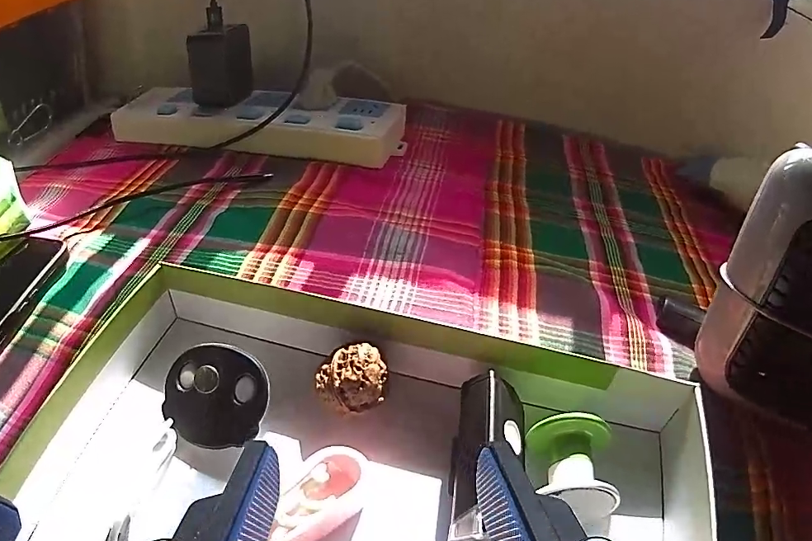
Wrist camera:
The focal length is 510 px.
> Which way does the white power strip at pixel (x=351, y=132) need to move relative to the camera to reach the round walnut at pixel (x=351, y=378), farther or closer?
closer
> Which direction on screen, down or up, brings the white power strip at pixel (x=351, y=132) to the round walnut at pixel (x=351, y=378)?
down
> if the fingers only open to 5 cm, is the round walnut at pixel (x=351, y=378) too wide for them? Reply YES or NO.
NO.
